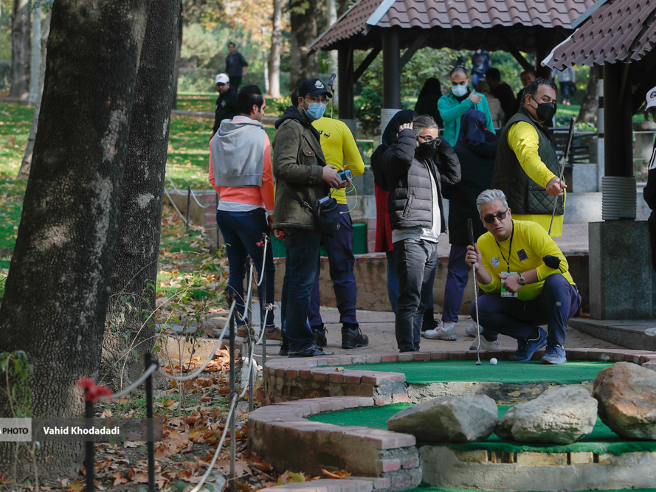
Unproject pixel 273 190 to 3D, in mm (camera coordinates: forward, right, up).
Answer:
(14035, -455, 461)

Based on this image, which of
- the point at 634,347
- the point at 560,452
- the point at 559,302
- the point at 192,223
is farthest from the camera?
the point at 192,223

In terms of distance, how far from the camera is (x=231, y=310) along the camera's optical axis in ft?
26.4

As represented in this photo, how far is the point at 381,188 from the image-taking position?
45.5 feet

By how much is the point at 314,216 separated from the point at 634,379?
4214mm

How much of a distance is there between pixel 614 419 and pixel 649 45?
5481 mm

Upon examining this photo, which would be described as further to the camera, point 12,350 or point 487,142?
point 487,142

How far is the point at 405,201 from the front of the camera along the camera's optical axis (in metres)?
12.5

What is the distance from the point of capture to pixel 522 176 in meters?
13.5

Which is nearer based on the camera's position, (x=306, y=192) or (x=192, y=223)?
(x=306, y=192)

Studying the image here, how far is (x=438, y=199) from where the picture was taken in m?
13.1

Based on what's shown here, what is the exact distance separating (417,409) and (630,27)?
6.61 meters

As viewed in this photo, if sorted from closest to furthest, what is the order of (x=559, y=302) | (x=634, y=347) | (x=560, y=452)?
(x=560, y=452), (x=559, y=302), (x=634, y=347)

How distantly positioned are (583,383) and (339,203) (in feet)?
12.9

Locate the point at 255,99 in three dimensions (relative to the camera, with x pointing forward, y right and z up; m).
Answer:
(13.81, -0.59, 1.20)

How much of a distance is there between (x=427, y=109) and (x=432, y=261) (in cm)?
473

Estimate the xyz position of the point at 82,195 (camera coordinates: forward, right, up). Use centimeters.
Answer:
(848, -123, 25)

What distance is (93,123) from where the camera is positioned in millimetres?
8470

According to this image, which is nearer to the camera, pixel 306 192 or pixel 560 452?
pixel 560 452

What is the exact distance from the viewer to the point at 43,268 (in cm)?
842

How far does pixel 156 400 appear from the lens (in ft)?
39.8

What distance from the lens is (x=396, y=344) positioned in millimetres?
14043

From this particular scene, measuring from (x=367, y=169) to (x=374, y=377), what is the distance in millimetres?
17477
